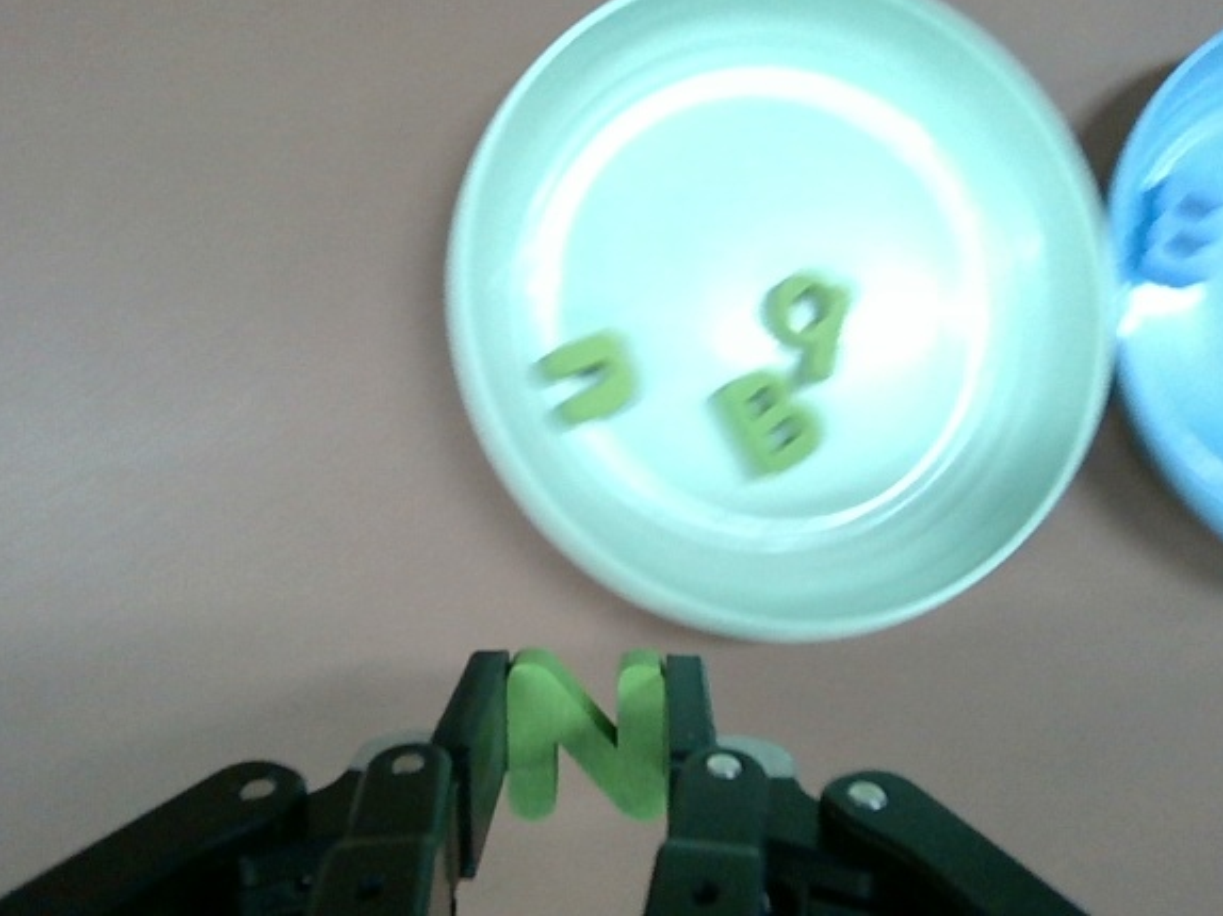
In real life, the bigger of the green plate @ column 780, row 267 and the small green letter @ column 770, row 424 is the green plate.
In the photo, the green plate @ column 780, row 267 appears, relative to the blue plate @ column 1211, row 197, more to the left.
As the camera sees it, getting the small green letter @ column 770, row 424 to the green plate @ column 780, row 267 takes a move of 0.01 metres to the right, 0.05 metres up and 0.01 metres forward.
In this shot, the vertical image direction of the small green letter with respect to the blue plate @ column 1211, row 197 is down.
